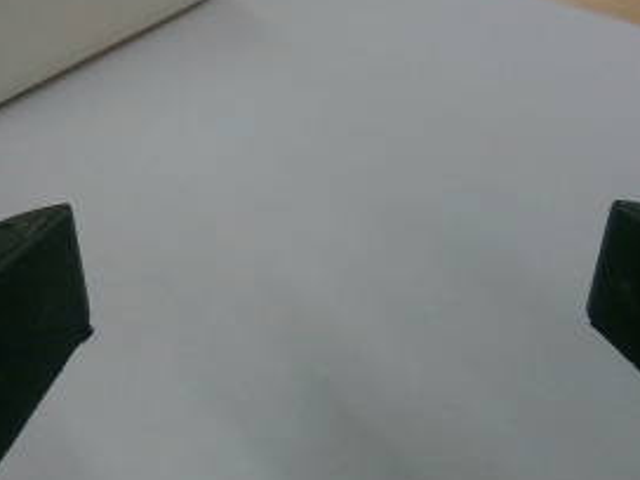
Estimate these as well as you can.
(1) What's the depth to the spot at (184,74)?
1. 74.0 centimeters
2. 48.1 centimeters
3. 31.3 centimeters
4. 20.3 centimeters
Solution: 3
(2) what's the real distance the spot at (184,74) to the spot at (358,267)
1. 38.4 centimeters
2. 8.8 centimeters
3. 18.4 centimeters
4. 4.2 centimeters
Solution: 3
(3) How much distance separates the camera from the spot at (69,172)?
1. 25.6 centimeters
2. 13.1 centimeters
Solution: 1
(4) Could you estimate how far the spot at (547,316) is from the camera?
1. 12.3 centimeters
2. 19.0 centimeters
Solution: 2
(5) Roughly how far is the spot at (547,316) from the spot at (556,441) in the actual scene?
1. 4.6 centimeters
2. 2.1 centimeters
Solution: 1
